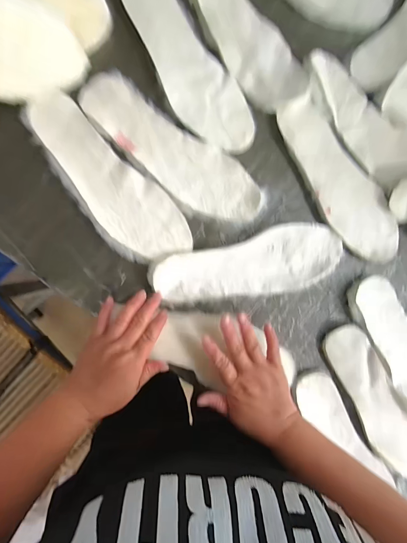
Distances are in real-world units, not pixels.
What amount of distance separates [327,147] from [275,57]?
5.79 inches

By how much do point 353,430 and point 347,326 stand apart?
6.19 inches

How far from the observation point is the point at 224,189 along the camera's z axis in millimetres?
429

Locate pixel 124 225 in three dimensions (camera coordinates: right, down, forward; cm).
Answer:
(-10.7, -6.2, 41.0)

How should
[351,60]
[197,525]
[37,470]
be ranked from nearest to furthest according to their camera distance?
[197,525]
[37,470]
[351,60]

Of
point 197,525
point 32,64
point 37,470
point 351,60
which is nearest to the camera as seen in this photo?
point 197,525

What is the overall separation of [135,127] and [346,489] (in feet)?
1.677

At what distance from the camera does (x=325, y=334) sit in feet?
1.523

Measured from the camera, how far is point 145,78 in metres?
0.417

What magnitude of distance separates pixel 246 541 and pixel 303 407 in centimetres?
25.8

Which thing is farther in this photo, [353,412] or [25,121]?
[353,412]

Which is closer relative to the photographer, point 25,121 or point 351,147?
point 25,121

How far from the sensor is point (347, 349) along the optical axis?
1.498ft

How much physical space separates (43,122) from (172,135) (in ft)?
0.552

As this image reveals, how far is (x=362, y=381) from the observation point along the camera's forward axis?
1.505 feet

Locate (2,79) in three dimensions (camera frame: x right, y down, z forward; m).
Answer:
(-0.235, -0.224, 0.355)

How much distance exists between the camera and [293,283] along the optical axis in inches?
17.38

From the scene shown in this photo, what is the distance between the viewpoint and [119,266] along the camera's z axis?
0.435 metres

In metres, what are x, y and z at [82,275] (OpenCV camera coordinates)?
(-0.170, 0.006, 0.426)

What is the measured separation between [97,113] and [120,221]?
0.148 m

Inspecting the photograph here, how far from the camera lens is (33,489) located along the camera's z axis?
31.7 centimetres

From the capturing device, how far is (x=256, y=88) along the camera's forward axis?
0.429 metres

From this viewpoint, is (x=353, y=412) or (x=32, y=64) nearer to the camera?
(x=32, y=64)
